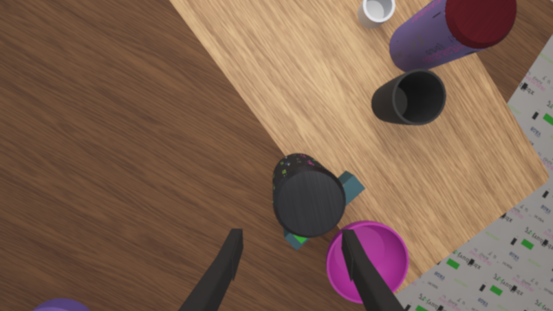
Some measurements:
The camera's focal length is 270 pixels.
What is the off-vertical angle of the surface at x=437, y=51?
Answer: 0°.
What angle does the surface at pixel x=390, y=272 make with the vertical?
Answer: 27°.
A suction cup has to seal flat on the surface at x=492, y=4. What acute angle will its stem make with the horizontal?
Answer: 90°.
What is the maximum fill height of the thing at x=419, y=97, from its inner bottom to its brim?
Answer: 0.070 metres.
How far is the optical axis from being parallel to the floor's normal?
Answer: 6°.
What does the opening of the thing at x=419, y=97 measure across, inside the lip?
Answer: 0.054 metres.
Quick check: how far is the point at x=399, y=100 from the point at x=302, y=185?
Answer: 0.203 metres.
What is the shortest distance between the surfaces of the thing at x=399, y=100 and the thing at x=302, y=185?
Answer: 0.094 metres.
